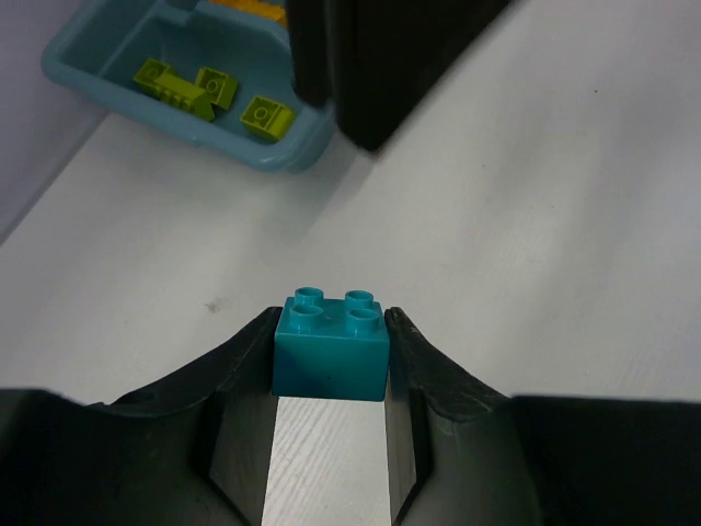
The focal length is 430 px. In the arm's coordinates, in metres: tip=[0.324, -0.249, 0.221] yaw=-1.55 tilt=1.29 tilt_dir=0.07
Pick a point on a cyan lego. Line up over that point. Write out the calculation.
Cyan lego: pixel (333, 346)
Spot straight below the gripper: (330, 318)
Offset right in the picture: about 0.009 m
Offset up in the picture: about -0.017 m
Picture right, in the arm's axes = (cos(yaw), sin(yaw)) = (cos(-1.55), sin(-1.55)) = (0.021, -1.000)
Picture up, in the arm's axes = (-sin(yaw), cos(yaw)) = (1.000, 0.021)
Move = offset right * picture right + offset up * picture up = 0.009 * (0.021, -1.000) + (-0.017) * (1.000, 0.021) = (-0.017, -0.009) m
Target = tip + move = (0.324, -0.249) + (-0.017, -0.009) = (0.307, -0.258) m
Distance to move = sqrt((-0.017)^2 + (-0.009)^2) = 0.019 m
Lined up before moving (within 0.02 m)? 0.019 < 0.02, so yes
